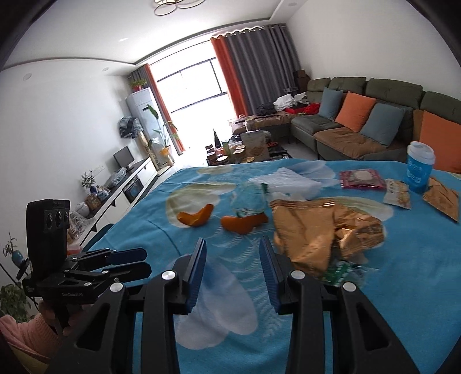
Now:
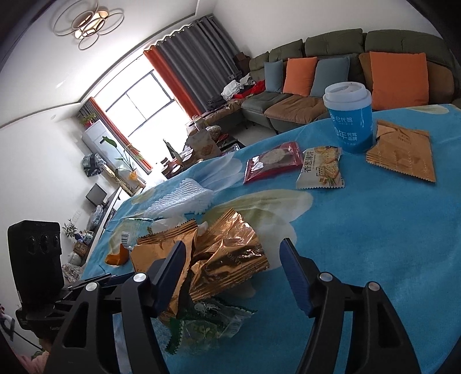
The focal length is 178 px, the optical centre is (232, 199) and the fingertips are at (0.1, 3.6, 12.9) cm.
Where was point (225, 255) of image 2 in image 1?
[367, 226]
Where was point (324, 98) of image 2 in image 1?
[409, 149]
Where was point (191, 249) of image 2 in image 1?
[332, 220]
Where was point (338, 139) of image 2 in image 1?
[406, 179]
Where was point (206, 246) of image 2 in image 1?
[344, 220]
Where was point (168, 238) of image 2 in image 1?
[300, 208]
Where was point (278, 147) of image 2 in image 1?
[365, 170]
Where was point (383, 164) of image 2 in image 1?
[431, 203]
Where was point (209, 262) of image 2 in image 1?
[358, 228]
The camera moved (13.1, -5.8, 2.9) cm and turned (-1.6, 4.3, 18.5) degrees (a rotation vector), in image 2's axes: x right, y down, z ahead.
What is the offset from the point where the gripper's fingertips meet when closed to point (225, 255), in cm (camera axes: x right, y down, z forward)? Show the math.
Match in image 1: (367, 226)
Lens distortion: too large to triangulate
Depth ≈ 12.4 cm
Right of the camera ≈ -0.5 cm
Down from the camera ≈ 4.1 cm
From the fingertips = (right, down, depth) - fingertips = (-0.5, 4.1, 12.4) - (0.1, 3.6, 12.9) = (-0.6, 0.5, -0.5) cm
Is that point where the fingertips would close? yes
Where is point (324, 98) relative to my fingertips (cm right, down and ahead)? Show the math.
Match in image 1: (409, 149)
Lens distortion: too large to triangulate
Depth ≈ 15.1 cm
Right of the camera ≈ 10.1 cm
Down from the camera ≈ -10.9 cm
From the fingertips = (right, down, depth) - fingertips = (10.1, -10.9, 15.1) - (0.1, 3.6, 12.9) = (10.0, -14.5, 2.2) cm
Is that point where the fingertips would close? no
